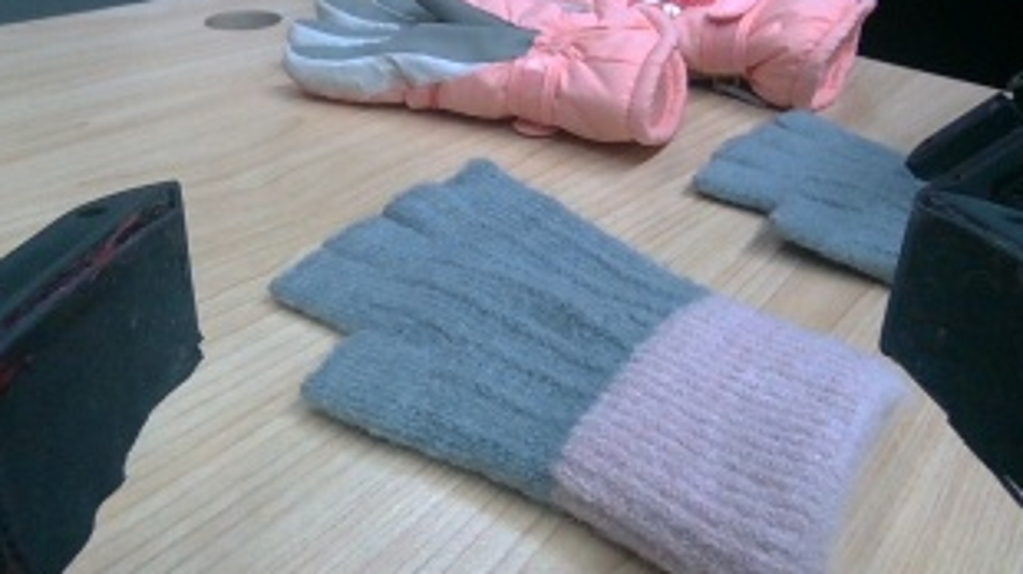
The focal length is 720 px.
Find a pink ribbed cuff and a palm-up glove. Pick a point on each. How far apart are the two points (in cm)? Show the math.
Pink ribbed cuff: at (717, 446), depth ≈ 14.7 cm
Palm-up glove: at (536, 361), depth ≈ 17.9 cm
Gap in the image plane ≈ 3.6 cm
Depth gap = 17.9 - 14.7 = 3.2 cm
Distance = √(gap in the image plane² + depth gap²) = √(3.6² + 3.2²) = 4.8 cm
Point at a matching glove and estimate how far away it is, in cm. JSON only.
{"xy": [800, 169], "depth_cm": 28.4}
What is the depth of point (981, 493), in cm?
16.1
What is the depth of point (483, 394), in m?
0.170
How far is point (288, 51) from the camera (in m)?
0.348
